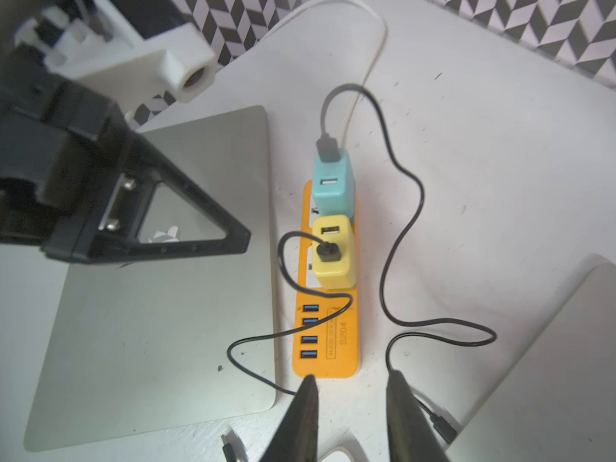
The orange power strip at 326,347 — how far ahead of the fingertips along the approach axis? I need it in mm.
Looks like 73 millimeters.
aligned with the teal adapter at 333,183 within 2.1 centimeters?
no
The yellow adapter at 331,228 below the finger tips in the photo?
No.
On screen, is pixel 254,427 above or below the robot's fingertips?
In the frame, pixel 254,427 is below the robot's fingertips.
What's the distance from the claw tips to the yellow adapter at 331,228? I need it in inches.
Around 4.1 inches to the yellow adapter at 331,228.
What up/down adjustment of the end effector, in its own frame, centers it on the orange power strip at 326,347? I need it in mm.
Move 63 millimeters down.
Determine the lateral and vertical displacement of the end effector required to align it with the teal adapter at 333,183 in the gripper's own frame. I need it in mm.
It's 5 millimeters right and 37 millimeters up.
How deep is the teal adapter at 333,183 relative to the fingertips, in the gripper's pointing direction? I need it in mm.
118 millimeters ahead.
